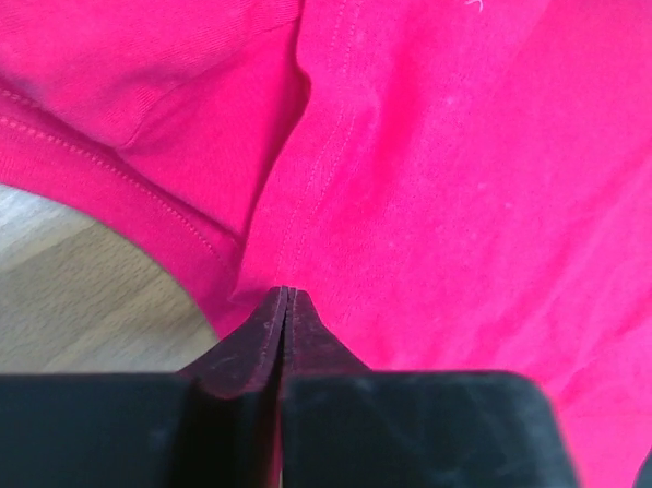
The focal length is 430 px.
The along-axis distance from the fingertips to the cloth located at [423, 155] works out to 5 cm.
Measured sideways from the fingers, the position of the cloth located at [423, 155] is 5 cm to the right.
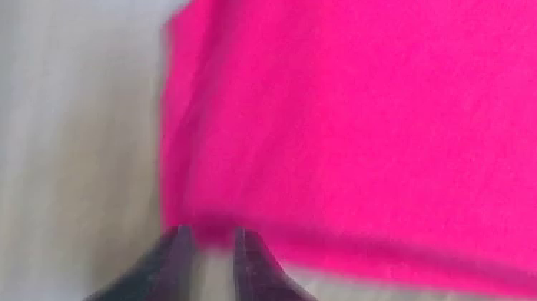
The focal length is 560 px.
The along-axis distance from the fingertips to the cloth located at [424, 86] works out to 4 cm.
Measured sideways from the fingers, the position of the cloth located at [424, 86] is 6 cm to the right.
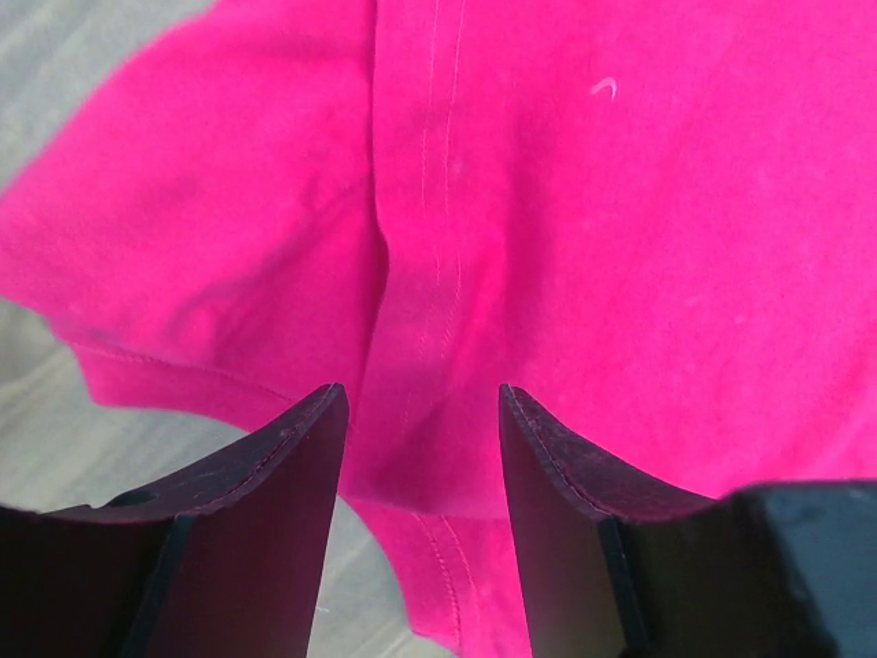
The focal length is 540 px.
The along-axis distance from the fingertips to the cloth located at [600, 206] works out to 5 cm.
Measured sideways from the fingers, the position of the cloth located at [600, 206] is 5 cm to the right.
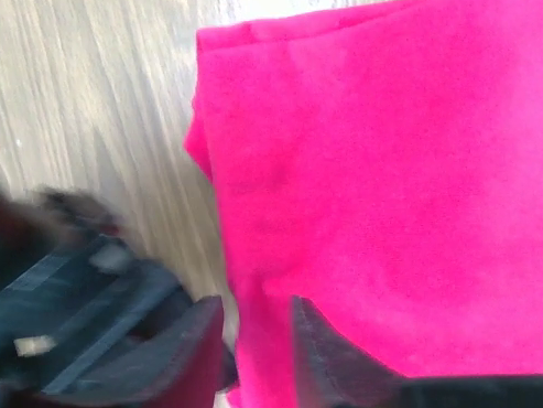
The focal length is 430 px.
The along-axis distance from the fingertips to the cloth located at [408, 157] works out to 7 cm.
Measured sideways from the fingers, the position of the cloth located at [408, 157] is 6 cm to the right.
